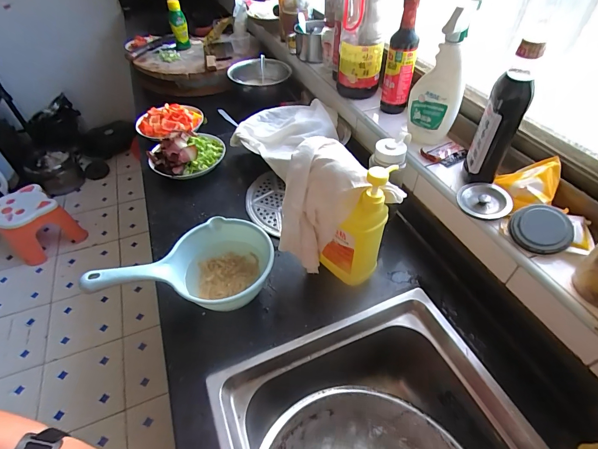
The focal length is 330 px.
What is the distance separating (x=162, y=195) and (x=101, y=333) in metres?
0.988

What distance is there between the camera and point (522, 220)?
517 millimetres

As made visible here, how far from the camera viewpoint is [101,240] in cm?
182.0

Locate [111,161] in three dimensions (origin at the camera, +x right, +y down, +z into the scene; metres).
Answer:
(-1.338, -0.449, 2.334)

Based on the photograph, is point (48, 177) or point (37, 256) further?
point (48, 177)

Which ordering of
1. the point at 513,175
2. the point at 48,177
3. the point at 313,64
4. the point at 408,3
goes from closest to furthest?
the point at 513,175 < the point at 408,3 < the point at 313,64 < the point at 48,177

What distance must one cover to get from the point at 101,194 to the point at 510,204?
2264mm

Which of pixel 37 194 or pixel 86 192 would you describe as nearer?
pixel 37 194

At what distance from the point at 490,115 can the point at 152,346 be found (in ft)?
4.769

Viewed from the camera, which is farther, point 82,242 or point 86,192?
point 86,192

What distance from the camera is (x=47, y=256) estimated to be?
1731 millimetres

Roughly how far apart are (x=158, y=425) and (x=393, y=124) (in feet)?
4.215

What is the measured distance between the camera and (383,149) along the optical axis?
0.630 m

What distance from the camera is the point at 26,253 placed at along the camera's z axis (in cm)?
172.8

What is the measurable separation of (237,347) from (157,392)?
97.3 cm

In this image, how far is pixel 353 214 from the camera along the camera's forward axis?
0.485 metres

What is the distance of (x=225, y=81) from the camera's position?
1094 millimetres

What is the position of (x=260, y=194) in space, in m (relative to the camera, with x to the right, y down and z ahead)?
(-0.093, -0.074, 0.802)

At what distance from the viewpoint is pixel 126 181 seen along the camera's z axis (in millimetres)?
2178

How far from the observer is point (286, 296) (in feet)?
1.992

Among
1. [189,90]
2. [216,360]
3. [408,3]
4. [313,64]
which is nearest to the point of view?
[216,360]

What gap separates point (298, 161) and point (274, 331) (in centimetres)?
28.6

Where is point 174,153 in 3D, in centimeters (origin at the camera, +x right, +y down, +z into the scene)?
(-30.8, -17.6, 81.1)
